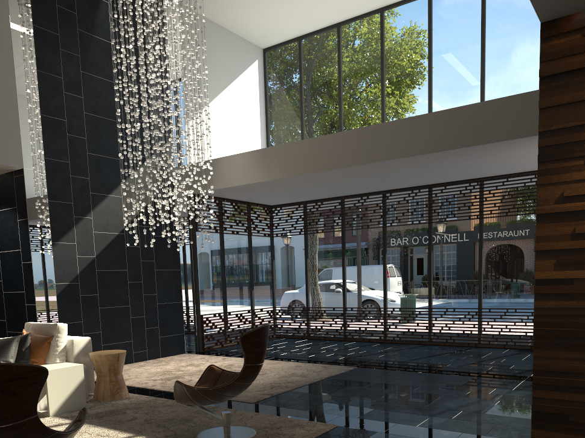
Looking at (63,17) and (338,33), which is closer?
(63,17)

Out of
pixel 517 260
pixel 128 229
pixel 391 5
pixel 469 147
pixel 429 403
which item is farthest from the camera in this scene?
pixel 391 5

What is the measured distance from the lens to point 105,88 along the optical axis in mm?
8338

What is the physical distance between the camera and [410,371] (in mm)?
6602

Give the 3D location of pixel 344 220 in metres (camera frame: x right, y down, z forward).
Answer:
(1.00, 0.04, 10.32)

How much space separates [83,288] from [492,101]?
5938mm

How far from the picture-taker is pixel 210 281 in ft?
31.7

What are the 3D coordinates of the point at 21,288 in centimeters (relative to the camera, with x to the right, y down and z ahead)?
(-370, 93, 710)

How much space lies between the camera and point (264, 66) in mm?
11669

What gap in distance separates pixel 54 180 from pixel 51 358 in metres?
2.85

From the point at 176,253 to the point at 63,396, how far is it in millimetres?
4314

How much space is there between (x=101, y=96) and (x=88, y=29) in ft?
2.94

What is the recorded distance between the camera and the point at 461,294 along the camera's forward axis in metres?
8.90

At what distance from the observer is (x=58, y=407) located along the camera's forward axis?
191 inches

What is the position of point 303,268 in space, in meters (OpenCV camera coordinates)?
(0.22, 1.01, 10.79)

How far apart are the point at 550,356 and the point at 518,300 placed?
5415 millimetres

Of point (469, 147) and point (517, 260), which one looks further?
point (517, 260)

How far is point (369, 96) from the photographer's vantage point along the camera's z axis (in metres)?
10.2

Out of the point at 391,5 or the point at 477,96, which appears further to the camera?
the point at 391,5

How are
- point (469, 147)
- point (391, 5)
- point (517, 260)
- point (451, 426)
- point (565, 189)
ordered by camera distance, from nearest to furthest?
point (565, 189), point (451, 426), point (469, 147), point (517, 260), point (391, 5)

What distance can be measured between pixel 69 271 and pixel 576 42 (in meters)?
6.47

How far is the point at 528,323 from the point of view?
816 centimetres

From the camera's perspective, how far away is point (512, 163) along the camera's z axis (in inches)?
309
